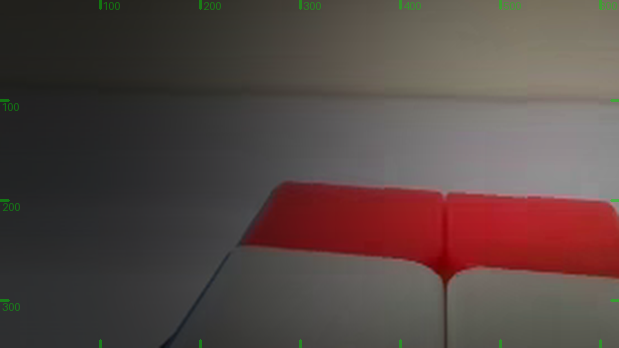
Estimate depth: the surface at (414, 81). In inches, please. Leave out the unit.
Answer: 8.3
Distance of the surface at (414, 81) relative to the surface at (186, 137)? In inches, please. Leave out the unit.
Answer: 2.6
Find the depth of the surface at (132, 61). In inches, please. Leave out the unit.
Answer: 8.3
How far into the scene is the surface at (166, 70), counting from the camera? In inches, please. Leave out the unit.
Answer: 8.4
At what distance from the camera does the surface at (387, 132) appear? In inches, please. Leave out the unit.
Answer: 7.9
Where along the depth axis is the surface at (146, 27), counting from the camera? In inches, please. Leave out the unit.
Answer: 8.1
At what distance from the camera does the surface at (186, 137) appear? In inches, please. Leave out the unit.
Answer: 8.0
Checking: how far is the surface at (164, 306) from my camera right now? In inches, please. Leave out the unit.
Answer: 6.4
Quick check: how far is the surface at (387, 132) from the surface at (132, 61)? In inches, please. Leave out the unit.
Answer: 3.0
